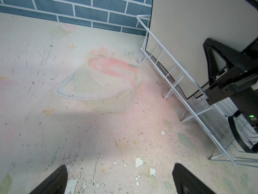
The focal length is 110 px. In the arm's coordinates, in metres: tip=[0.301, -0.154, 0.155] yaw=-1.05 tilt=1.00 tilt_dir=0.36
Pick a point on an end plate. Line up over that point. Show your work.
End plate: at (186, 33)
Going straight down, the gripper lands at: (100, 170)
Offset right in the picture ≈ 0.145 m
Offset up in the picture ≈ 0.233 m
Picture right, in the arm's axes = (cos(yaw), sin(yaw)) = (cos(-1.05), sin(-1.05)) = (0.498, -0.867)
Picture up, in the arm's axes = (-sin(yaw), cos(yaw)) = (0.867, 0.498)
Move = offset right * picture right + offset up * picture up = 0.145 * (0.498, -0.867) + 0.233 * (0.867, 0.498) = (0.274, -0.010) m
Goal = tip + move = (0.301, -0.154) + (0.274, -0.010) = (0.575, -0.164) m
Length of the move = sqrt(0.274^2 + (-0.010)^2) = 0.274 m
Already lined up (within 0.02 m)? 0.274 >= 0.02, so no
